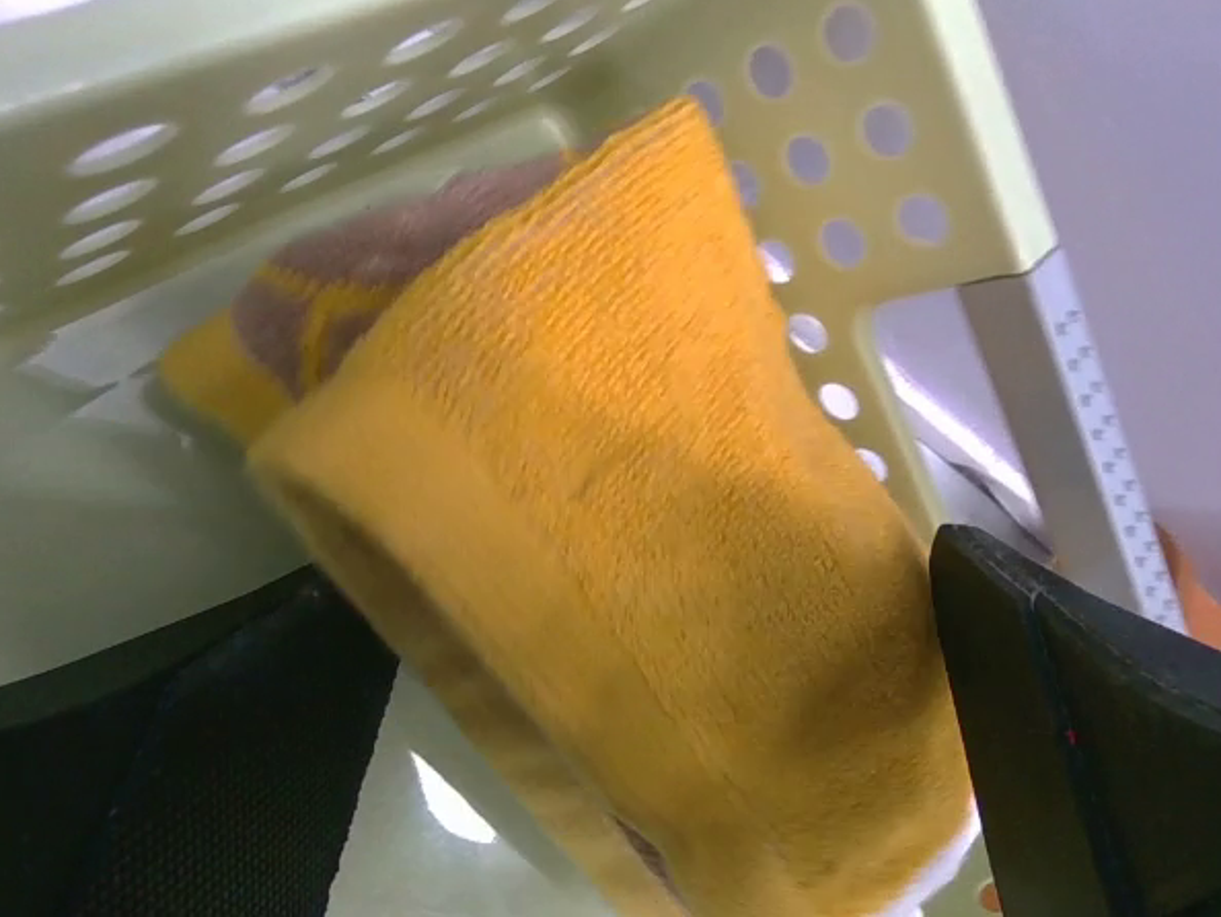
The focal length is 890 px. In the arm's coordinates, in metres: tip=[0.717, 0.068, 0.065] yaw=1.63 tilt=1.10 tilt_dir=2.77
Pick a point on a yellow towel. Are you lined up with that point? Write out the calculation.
Yellow towel: at (582, 500)
Where the gripper would land if it went straight down: (671, 545)
Error right in the picture ≈ -0.037 m
Error up in the picture ≈ 0.007 m
Picture right, in the arm's axes = (cos(yaw), sin(yaw)) = (cos(1.63), sin(1.63)) = (-0.059, 0.998)
Picture up, in the arm's axes = (-sin(yaw), cos(yaw)) = (-0.998, -0.059)
Move = error right · picture right + error up · picture up = -0.037 · (-0.059, 0.998) + 0.007 · (-0.998, -0.059) = (-0.005, -0.037) m
Target = tip + move = (0.717, 0.068) + (-0.005, -0.037) = (0.712, 0.031) m
Length of the move = √((-0.005)² + (-0.037)²) = 0.037 m
Lined up (within 0.02 m)? 0.037 ≥ 0.02, so no
